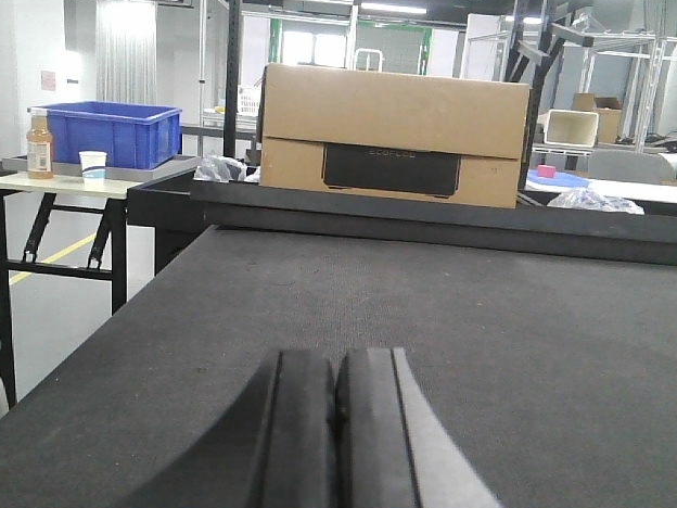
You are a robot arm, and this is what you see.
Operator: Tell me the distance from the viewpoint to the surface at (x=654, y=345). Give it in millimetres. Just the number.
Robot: 578
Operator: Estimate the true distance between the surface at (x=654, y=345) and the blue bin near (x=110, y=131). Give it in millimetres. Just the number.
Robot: 1343
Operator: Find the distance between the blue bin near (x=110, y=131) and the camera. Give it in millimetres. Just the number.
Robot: 1429
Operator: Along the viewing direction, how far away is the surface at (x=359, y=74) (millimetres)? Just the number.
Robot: 944
